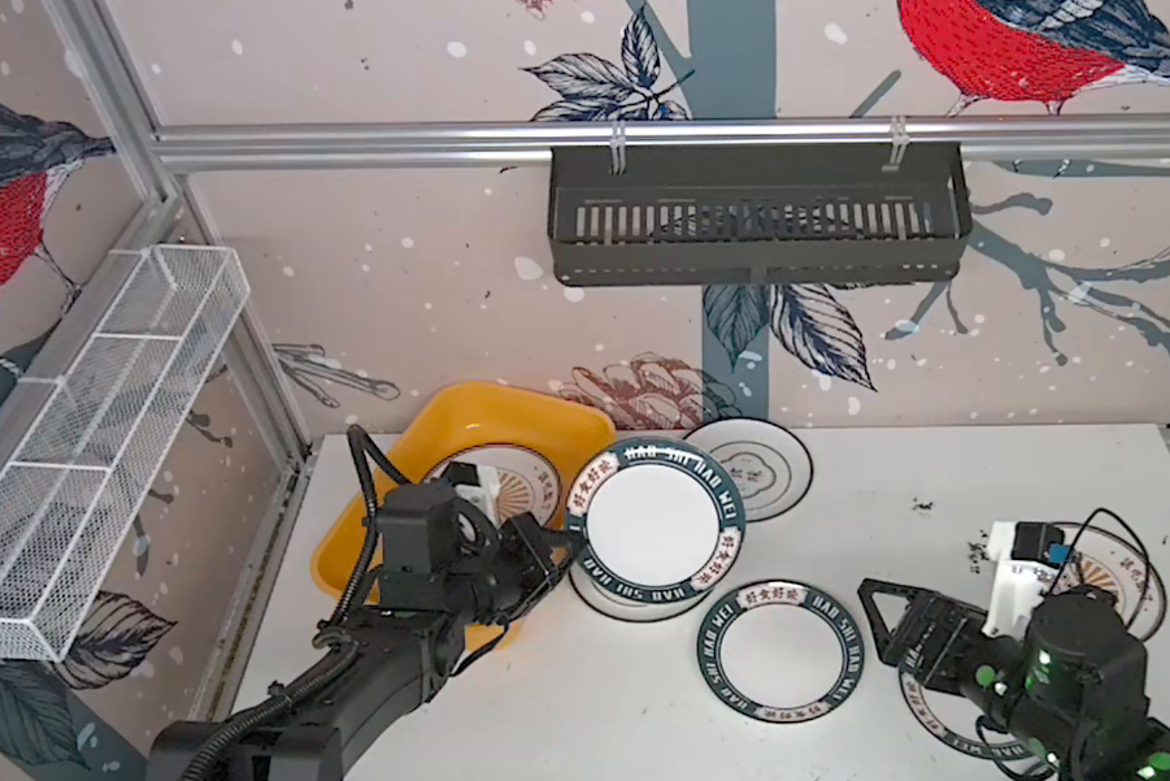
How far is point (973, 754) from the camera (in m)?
0.933
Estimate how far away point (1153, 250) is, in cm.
107.1
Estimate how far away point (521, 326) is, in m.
1.135
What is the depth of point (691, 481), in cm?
95.9
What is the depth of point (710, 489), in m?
0.958
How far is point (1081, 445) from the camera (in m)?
1.212
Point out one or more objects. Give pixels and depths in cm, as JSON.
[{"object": "black hanging wire basket", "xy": [901, 213], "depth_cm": 95.7}]
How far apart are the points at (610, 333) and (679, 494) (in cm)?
29.6
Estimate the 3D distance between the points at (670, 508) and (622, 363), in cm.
31.8
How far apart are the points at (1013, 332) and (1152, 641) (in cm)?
40.2
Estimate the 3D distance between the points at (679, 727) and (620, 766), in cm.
7.3
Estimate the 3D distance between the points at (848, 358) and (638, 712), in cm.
52.1
